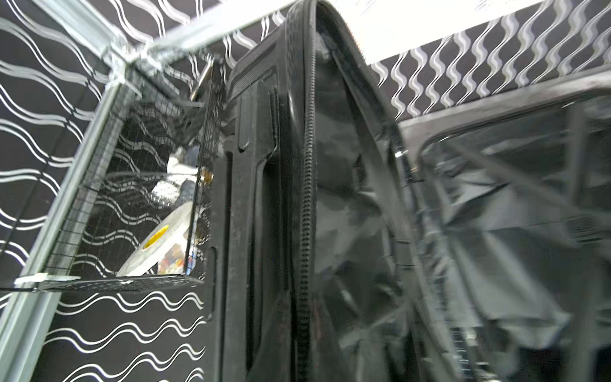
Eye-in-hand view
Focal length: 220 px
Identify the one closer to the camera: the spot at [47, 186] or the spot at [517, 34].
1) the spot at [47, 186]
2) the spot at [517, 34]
1)

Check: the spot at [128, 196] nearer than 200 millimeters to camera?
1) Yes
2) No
2)

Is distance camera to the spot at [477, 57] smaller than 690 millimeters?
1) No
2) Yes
2)

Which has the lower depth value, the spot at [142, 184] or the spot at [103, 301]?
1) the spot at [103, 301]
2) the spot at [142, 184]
1)

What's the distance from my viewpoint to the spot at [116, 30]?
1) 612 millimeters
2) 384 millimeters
2)

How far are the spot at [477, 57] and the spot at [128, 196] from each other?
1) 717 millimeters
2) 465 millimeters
1)

